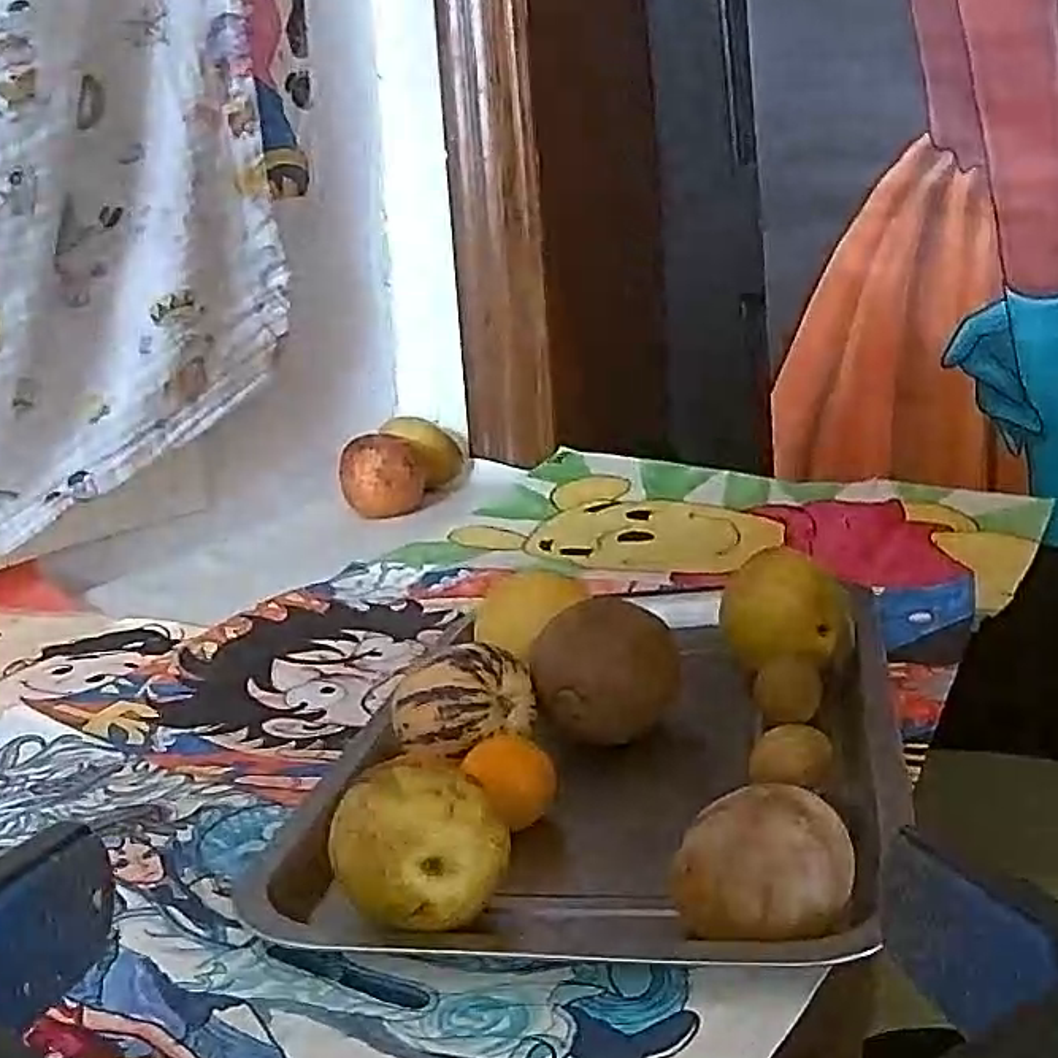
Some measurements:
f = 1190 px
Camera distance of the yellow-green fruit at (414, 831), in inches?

Roughly 12.3 in

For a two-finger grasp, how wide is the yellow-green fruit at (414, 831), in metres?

Roughly 0.049 m

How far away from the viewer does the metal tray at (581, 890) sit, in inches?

Roughly 13.7 in

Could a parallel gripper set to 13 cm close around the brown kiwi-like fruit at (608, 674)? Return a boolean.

True

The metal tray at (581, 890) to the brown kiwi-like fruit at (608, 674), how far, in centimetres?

Roughly 10.5 cm

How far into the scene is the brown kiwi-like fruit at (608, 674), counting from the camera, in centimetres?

Roughly 43.4 cm

